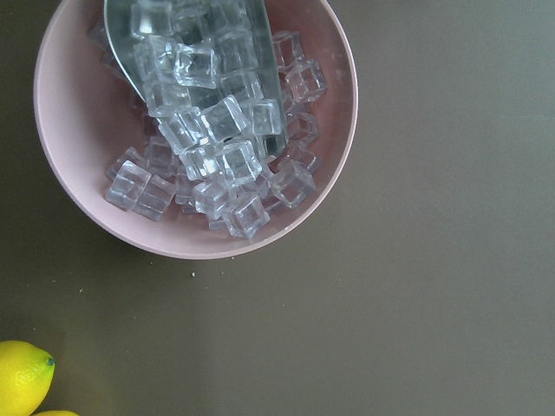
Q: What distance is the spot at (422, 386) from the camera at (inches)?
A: Roughly 14.5 inches from the viewpoint.
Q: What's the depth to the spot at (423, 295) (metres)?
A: About 0.362 metres from the camera.
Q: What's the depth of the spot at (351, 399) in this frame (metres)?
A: About 0.366 metres.
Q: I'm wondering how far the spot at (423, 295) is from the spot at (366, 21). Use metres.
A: They're about 0.247 metres apart.
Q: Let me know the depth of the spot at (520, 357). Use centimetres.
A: About 36.8 centimetres.
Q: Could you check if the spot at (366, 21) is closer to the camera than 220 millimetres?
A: no
